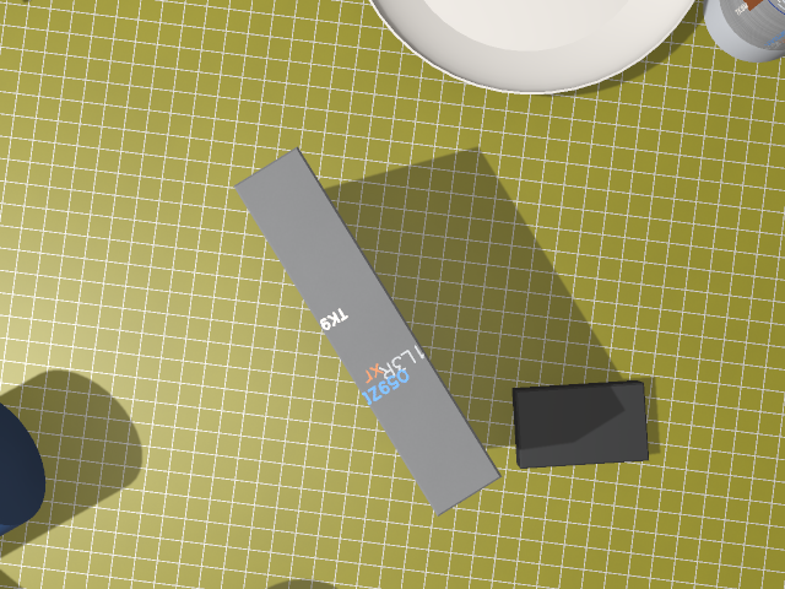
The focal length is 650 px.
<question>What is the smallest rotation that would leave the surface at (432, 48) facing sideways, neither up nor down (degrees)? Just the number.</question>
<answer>63</answer>
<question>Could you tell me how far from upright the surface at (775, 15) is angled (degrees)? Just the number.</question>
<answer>0</answer>
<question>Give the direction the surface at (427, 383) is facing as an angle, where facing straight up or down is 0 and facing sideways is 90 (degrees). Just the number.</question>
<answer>0</answer>
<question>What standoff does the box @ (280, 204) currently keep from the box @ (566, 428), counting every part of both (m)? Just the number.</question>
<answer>0.020</answer>
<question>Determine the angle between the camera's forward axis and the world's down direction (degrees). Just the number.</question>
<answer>1</answer>
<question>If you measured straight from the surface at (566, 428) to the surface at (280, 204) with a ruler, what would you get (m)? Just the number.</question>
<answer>0.164</answer>
